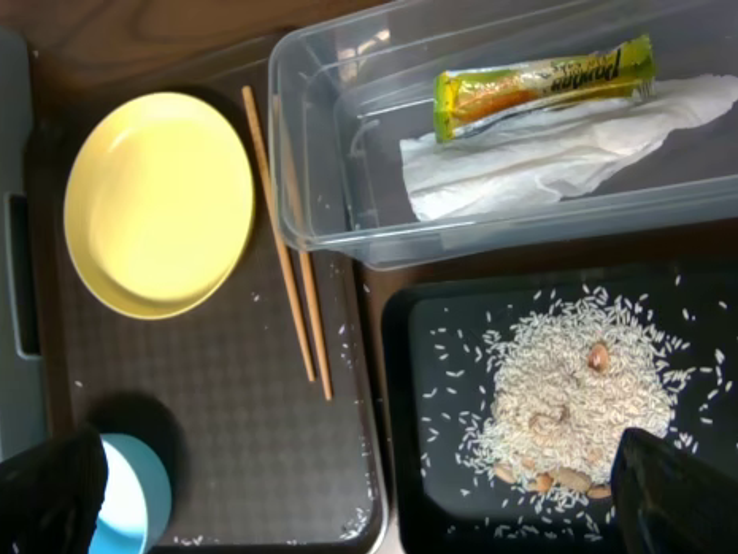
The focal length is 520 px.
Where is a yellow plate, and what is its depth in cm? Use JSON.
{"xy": [161, 192], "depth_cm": 43.9}
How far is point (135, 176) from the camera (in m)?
0.447
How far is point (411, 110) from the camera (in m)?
0.371
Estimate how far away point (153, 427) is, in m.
0.435
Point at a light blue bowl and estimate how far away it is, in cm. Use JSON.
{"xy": [115, 546], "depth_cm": 42.5}
